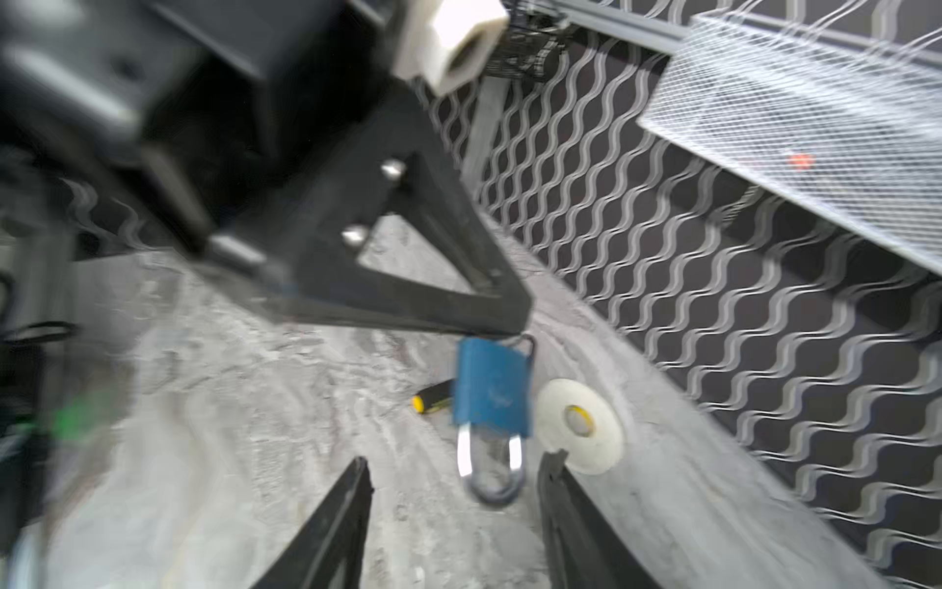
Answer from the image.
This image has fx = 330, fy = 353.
1. If an ultrasonic sensor beside the lens pinged both, which echo would return last: the blue padlock or the tape roll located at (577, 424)?
the tape roll
2. Would the blue padlock need a longer hook than the tape roll to pull it in to the camera?
no
